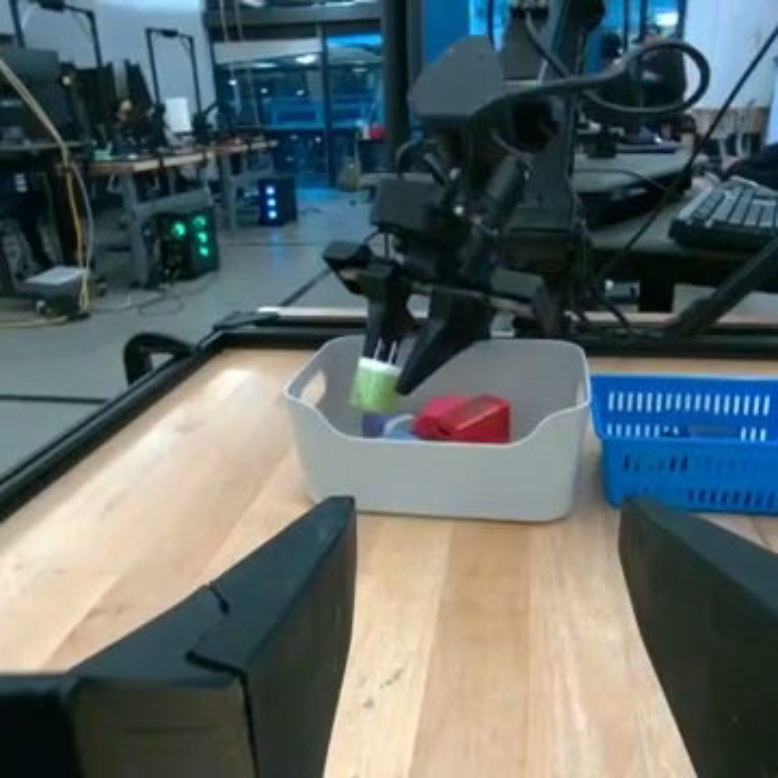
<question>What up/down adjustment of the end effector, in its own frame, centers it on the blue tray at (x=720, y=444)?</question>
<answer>down 11.6 centimeters</answer>
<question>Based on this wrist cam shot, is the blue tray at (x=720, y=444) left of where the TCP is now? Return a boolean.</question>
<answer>false</answer>
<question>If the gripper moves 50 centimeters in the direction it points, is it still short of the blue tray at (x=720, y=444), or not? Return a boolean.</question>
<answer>false</answer>
